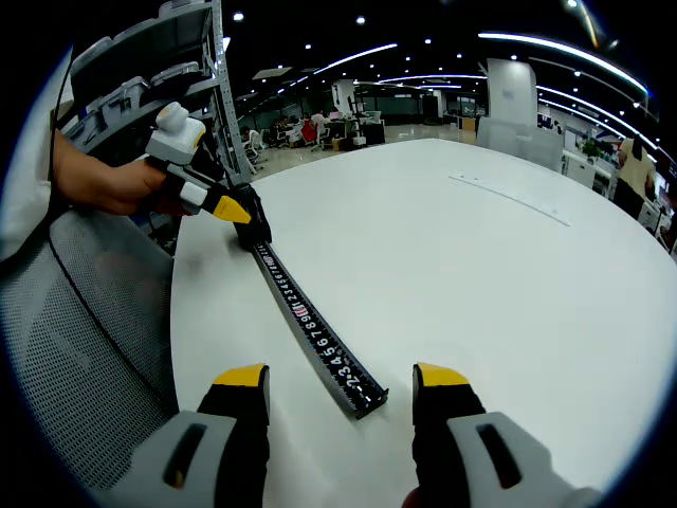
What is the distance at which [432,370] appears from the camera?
9.2 centimetres

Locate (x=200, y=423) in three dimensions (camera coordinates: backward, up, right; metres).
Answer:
(-0.049, -0.055, -0.048)

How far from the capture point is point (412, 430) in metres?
0.107

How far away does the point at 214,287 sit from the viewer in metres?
0.246

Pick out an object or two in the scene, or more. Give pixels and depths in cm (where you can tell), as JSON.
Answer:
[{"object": "white power strip", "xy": [510, 195], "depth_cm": 35.0}, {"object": "mesh chair", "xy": [86, 350]}, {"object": "case", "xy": [255, 229], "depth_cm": 28.9}]

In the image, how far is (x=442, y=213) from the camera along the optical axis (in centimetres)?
31.4

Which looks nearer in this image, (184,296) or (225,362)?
(225,362)

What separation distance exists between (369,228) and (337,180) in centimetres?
24.1

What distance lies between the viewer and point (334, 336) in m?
0.164

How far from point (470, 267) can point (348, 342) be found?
0.153 metres

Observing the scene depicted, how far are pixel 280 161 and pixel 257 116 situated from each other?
95.67 inches

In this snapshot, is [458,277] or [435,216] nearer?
[458,277]

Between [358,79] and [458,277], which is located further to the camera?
[358,79]

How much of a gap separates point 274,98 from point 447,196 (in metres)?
6.447

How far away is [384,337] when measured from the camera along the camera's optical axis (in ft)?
0.553

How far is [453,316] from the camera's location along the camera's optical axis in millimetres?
172

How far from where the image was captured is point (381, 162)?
0.588 metres

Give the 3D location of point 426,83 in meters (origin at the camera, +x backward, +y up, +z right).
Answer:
(-4.572, 5.145, 2.422)
